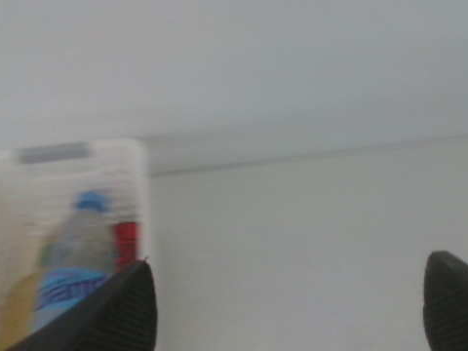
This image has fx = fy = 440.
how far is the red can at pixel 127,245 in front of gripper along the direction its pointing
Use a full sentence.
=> In the pointing direction, the distance still to close between the jaws and the red can at pixel 127,245 is 0.353 m.
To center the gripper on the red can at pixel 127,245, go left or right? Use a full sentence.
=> In this image, the red can at pixel 127,245 sits on the gripper's left.
